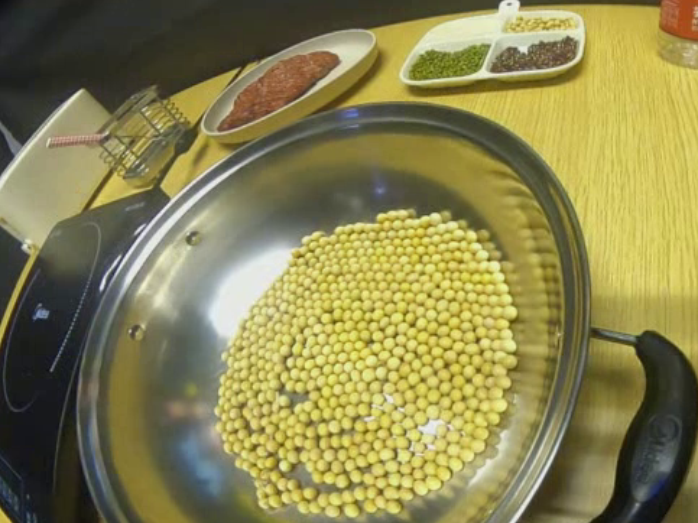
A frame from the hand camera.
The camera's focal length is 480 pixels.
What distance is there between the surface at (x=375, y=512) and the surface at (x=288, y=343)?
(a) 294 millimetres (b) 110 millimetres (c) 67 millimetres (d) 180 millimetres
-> b
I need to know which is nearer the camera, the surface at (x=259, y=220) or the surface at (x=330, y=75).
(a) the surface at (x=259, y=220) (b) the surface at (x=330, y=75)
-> a
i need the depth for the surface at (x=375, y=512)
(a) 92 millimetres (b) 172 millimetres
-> b
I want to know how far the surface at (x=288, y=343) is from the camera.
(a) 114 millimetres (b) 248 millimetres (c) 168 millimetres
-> b
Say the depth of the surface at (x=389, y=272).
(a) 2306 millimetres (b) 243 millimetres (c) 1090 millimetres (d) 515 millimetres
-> b
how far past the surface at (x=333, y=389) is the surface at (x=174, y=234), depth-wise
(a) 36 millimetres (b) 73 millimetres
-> b
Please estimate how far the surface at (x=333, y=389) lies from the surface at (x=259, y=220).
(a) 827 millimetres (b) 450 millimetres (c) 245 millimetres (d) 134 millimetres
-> d
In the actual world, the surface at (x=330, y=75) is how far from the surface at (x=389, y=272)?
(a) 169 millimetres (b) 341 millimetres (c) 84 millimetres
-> b
